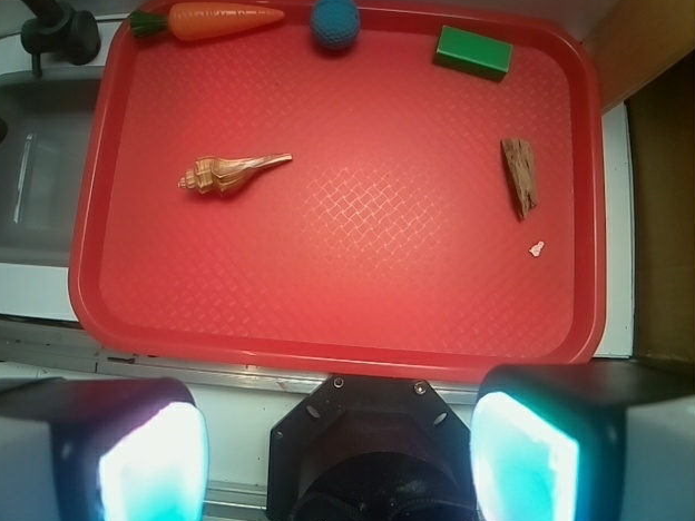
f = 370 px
Q: What's the depth to the carrot located at x=211, y=20? (in inches)
A: 11.6
Q: Estimate the camera's range to the blue ball located at x=336, y=20. (in inches)
A: 11.1
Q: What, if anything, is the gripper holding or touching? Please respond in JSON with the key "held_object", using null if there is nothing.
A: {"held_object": null}
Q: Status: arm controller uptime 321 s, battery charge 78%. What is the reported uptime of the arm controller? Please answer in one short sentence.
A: The reported uptime of the arm controller is 321 s.
Q: How far are the blue ball located at x=336, y=20 and the carrot located at x=211, y=20 from each other? (in inches)
A: 4.3
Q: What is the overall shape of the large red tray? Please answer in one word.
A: Rectangular
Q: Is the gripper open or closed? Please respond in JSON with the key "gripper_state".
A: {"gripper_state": "open"}
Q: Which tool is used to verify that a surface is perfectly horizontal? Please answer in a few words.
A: A spirit level
